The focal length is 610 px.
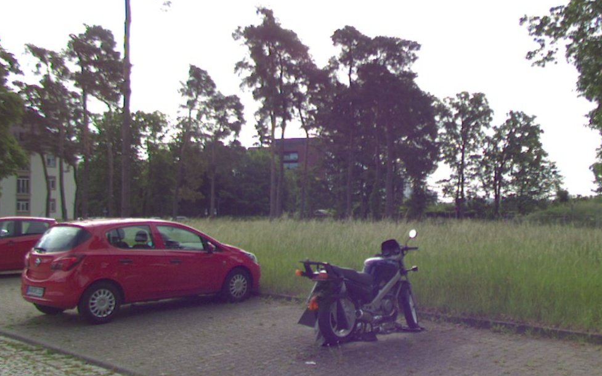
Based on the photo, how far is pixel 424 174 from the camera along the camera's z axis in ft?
186

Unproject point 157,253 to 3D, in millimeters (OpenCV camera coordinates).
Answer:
(-2202, 980, 9646)

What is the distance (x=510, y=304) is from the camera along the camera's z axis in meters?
8.38

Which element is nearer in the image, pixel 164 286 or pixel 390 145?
pixel 164 286

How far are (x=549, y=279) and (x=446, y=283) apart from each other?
5.17ft

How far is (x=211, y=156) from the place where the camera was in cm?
8002

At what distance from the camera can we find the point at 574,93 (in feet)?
92.8

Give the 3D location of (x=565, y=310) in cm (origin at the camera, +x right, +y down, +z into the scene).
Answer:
(346, 156, 778)

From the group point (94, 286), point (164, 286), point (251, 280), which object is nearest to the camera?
point (94, 286)

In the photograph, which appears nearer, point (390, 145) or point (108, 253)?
point (108, 253)

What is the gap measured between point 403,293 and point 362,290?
100cm

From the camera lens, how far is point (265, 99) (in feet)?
176

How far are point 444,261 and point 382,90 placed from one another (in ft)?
160

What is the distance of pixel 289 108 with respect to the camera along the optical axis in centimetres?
5857

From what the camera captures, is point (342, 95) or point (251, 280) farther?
point (342, 95)

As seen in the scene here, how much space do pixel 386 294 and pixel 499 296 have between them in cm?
209

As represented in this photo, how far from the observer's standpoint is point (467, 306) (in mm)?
8590

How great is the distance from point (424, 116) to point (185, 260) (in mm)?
48583

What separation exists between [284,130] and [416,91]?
12.4 metres

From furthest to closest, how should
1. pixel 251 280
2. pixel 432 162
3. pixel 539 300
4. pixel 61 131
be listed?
pixel 61 131 > pixel 432 162 > pixel 251 280 > pixel 539 300

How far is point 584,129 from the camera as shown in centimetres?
2871

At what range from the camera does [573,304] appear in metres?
8.05

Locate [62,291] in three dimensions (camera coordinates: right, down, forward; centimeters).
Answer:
(-327, 139, 867)
